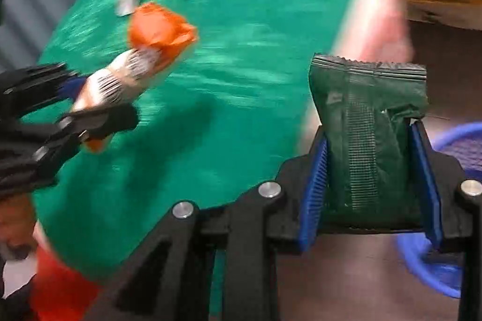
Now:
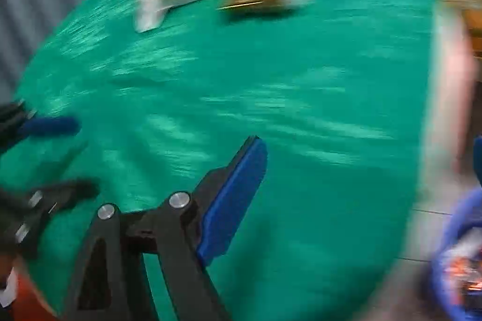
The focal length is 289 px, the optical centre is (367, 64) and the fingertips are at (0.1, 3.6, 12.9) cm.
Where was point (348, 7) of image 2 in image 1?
out of view
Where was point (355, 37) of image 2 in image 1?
out of view
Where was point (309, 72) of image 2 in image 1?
[237, 30]
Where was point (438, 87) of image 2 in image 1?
[349, 33]
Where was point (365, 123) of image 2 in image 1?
[272, 70]
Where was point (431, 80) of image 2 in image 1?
[342, 28]
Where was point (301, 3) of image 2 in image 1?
out of view
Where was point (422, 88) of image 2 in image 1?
[330, 36]
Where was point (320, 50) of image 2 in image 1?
[252, 10]
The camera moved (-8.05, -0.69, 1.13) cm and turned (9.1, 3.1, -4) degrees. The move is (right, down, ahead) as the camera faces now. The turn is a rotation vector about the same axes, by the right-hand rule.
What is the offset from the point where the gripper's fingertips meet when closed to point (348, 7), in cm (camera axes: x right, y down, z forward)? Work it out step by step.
In image 1: out of view, so can't triangulate
Depth by eye ≈ 29.1 cm
Right of the camera = (x - centre x) * depth / focal length = (348 - 367) * 29.1 / 289 = -1.9 cm
Down from the camera = (y - centre y) * depth / focal length = (7 - 64) * 29.1 / 289 = -5.7 cm
From the fingertips = (right, down, depth) - fingertips = (-1.9, -5.7, 29.1) - (0.1, 3.6, 12.9) = (-2.0, -9.3, 16.2) cm
Would the fingertips close on that exact spot? no
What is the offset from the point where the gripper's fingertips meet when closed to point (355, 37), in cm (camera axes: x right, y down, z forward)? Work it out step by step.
In image 1: out of view, so can't triangulate
Depth by eye ≈ 25.4 cm
Right of the camera = (x - centre x) * depth / focal length = (355 - 367) * 25.4 / 289 = -1.1 cm
Down from the camera = (y - centre y) * depth / focal length = (37 - 64) * 25.4 / 289 = -2.4 cm
From the fingertips = (right, down, depth) - fingertips = (-1.1, -2.4, 25.4) - (0.1, 3.6, 12.9) = (-1.2, -6.0, 12.5) cm
Would the fingertips close on that exact spot? no
